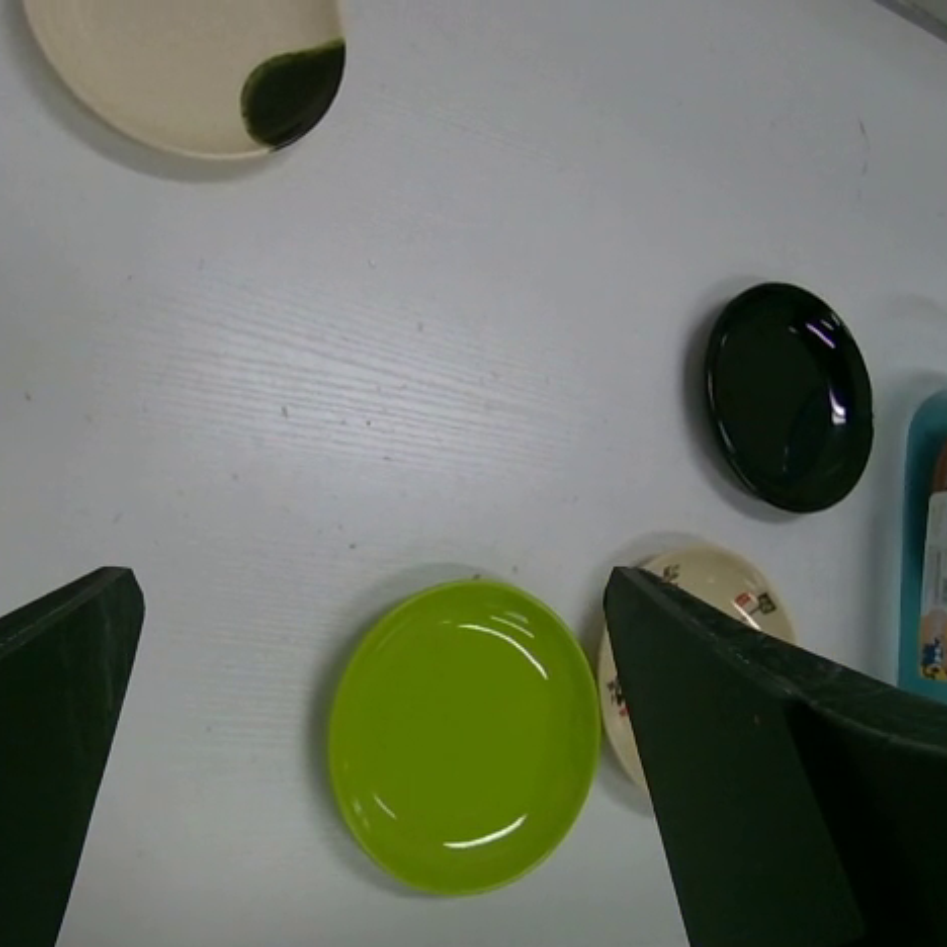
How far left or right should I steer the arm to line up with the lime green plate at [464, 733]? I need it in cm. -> Should be 3.8cm right.
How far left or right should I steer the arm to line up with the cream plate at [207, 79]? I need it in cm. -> Should be 8.6cm left.
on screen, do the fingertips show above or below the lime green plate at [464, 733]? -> In the picture, the fingertips are above the lime green plate at [464, 733].
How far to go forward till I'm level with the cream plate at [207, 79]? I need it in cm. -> 31.4cm or so.
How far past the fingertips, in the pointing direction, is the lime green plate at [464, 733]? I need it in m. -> Something like 0.076m.
